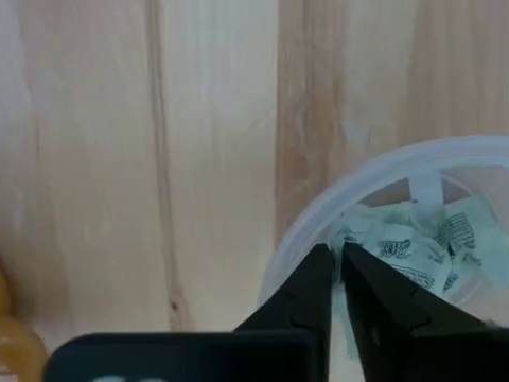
Operator: What is the Euclidean distance from the gripper fingertips to the amber mug?
(A) 43 mm
(B) 74 mm
(C) 130 mm
Robot: (C)
